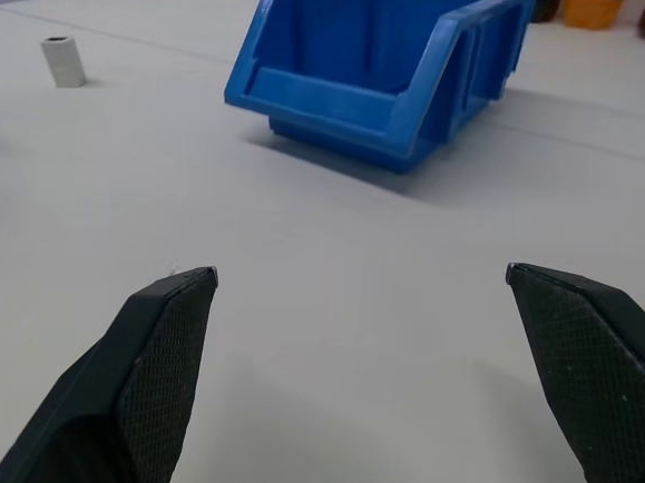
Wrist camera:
Input: The spot at pixel (615, 480) is it farther from camera than the spot at pixel (431, 210)?
Output: No
Input: Estimate the distance between the camera and the spot at pixel (118, 90). Answer in cm. Answer in a sentence.
Output: The spot at pixel (118, 90) sits about 33.9 cm away.
Input: Need the camera-distance difference: the spot at pixel (439, 39) minus the spot at pixel (211, 285). Answer in cm. Tell me briefly.
Output: Roughly 10.6 cm farther from the camera.
Input: How far away from the viewer does the spot at pixel (199, 317) sit (cm)? Tell me briefly.
Output: 9.3 cm or so.
